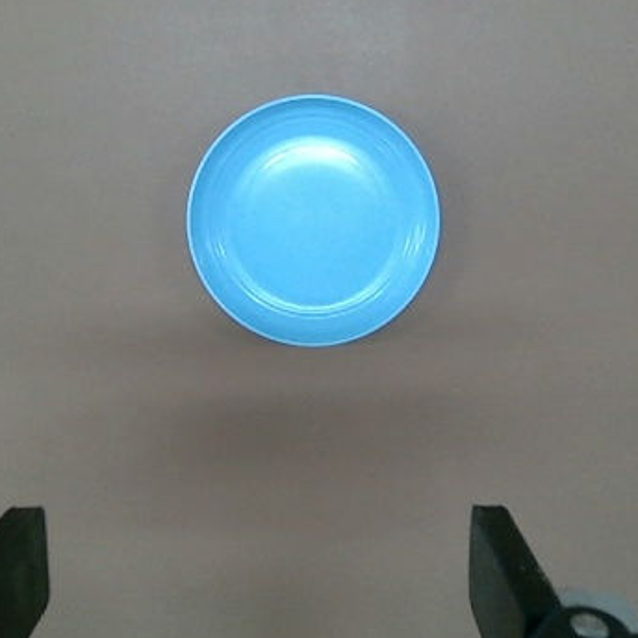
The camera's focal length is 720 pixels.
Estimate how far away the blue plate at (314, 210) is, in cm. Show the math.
Real size: about 19.7 cm
Edges: (313, 95), (313, 345)
Apparent size = 345 - 95 = 250 px
Distance from the camera = focal length * real size / apparent size = 720 * 19.7 / 250 = 56.7 cm
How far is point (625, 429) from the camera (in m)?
0.61
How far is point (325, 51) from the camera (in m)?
0.57
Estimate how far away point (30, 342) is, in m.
0.60
